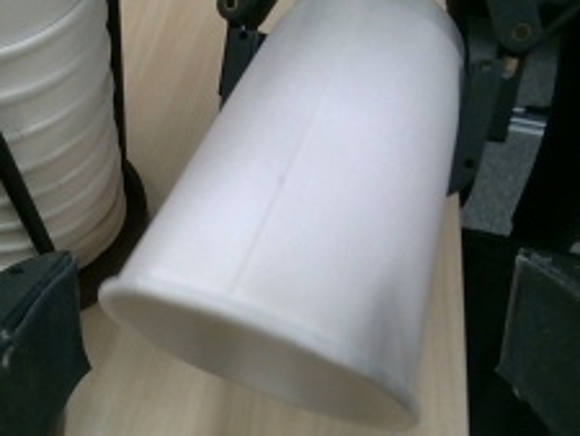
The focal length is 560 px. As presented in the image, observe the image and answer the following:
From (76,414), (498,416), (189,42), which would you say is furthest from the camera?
(189,42)

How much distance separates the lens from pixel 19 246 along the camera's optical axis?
20.0 cm

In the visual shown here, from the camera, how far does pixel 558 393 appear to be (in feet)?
0.273

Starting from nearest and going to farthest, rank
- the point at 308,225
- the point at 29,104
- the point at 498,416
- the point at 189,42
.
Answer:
the point at 308,225 → the point at 29,104 → the point at 498,416 → the point at 189,42

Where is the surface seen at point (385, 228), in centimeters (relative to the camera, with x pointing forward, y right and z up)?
(12.2, 2.0, -0.2)

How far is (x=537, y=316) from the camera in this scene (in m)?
0.085

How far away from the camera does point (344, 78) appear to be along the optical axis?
138mm

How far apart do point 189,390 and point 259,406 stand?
1.13 inches

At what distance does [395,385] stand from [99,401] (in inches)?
5.65

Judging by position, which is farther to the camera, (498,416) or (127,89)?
(127,89)

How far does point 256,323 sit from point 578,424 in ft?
0.171

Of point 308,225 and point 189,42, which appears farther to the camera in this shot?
point 189,42

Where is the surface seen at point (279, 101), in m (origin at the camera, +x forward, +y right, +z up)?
(0.135, -0.003, 0.028)

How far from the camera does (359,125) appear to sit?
0.429 ft

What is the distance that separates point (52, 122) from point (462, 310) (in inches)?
7.71

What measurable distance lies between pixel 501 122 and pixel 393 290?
0.075m

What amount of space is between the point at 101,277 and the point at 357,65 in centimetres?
14.9

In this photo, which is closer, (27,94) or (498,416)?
(27,94)

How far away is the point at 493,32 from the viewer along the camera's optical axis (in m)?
0.159

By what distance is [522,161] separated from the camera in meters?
1.312

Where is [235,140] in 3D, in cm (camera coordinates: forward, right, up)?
(13.0, -1.3, 1.8)

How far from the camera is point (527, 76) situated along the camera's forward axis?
1.555 m

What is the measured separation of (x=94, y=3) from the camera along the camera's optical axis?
0.166 m
